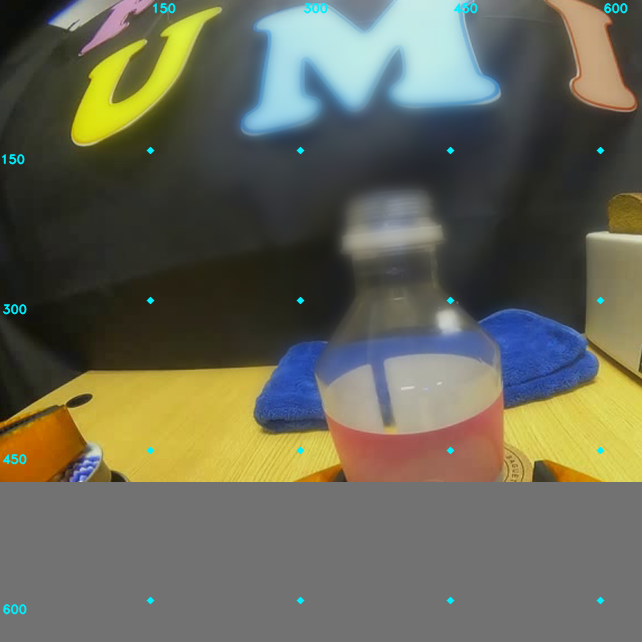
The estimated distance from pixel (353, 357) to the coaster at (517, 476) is 18.5 centimetres.
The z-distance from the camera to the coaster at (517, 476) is 15.5 centimetres.
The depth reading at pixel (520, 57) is 42.2 centimetres.
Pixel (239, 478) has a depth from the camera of 22.2 centimetres.
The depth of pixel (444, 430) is 7.4 centimetres.
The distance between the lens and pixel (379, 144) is 45.3 centimetres.
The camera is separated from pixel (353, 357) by 9.1 centimetres.
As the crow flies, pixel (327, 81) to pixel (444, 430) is 51.0 centimetres.
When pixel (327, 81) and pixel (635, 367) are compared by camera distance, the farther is pixel (327, 81).
